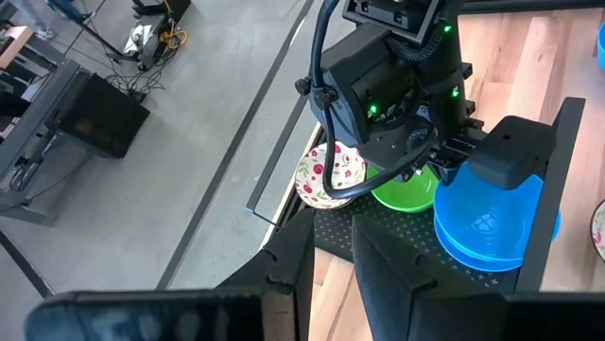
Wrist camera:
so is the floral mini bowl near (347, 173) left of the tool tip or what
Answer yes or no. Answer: no
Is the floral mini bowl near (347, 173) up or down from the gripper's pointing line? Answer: down
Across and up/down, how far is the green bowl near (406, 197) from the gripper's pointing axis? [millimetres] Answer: right by 144 mm, down by 138 mm
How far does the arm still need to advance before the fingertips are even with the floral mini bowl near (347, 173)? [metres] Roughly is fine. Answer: 0.40 m
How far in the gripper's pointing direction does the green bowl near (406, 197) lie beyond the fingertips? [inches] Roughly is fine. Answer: 13 in
